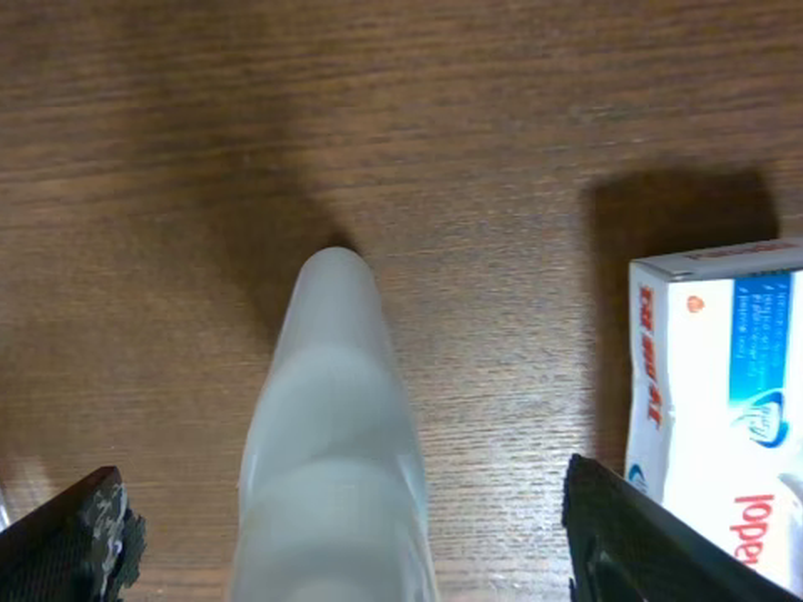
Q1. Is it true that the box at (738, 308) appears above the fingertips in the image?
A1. yes

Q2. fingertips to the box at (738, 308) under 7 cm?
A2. no

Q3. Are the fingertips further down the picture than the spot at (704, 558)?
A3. no

